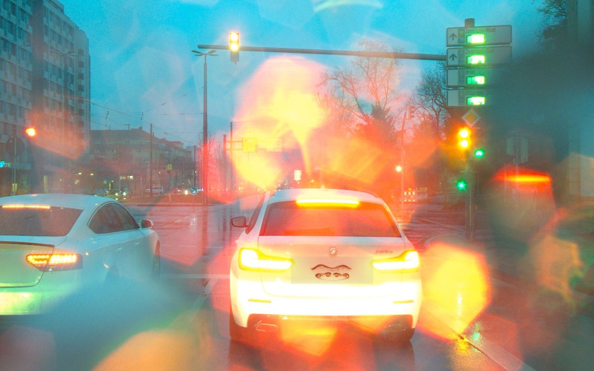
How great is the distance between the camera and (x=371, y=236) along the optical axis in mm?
4875

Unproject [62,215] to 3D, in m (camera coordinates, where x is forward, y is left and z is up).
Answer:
(5.29, 2.20, -0.27)

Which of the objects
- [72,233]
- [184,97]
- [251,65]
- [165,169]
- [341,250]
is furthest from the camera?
[251,65]

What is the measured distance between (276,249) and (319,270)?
1.33 feet

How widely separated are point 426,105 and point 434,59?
1263 mm

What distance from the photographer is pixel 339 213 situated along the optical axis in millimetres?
4917

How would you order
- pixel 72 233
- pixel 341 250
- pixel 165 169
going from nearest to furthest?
pixel 341 250
pixel 72 233
pixel 165 169

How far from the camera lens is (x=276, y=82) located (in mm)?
68567

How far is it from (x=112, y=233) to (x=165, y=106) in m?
43.3

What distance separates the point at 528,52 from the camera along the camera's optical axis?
15879mm

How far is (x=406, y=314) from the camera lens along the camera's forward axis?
190 inches

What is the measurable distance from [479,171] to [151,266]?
74.3 metres

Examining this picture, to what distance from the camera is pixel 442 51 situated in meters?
16.4

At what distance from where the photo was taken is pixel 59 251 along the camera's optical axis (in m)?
5.08

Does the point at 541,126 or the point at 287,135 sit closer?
the point at 541,126

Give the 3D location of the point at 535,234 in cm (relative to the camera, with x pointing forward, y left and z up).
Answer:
(1645, -685, -134)

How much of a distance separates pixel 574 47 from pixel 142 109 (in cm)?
3639

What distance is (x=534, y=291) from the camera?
8.82 m

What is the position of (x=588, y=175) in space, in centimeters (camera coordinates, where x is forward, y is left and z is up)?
(1786, -911, 30)

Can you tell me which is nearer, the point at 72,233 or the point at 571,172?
the point at 72,233

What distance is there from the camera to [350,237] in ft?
16.0

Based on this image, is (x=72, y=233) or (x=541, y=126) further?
(x=541, y=126)

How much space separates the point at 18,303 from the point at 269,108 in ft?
212
